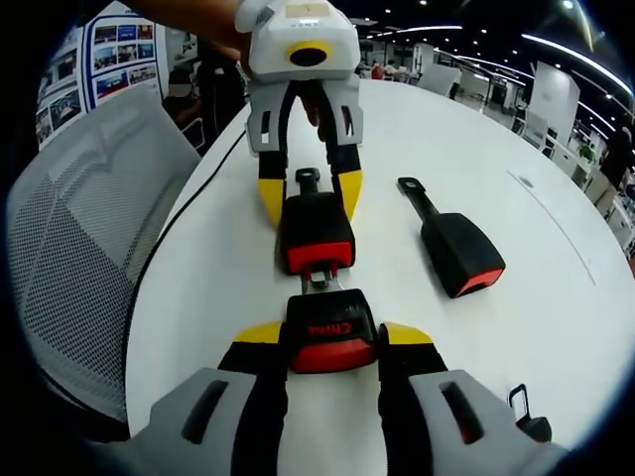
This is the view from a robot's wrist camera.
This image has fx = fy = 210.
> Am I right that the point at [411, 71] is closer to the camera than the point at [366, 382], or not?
No.
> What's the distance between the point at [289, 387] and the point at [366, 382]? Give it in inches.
roughly 1.8 inches
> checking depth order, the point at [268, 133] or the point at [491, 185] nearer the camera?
I'd say the point at [268, 133].
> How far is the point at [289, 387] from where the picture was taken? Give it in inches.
It's roughly 3.9 inches from the lens.
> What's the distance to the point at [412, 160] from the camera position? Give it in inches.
It's 11.3 inches away.
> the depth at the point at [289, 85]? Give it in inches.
That's 5.2 inches.
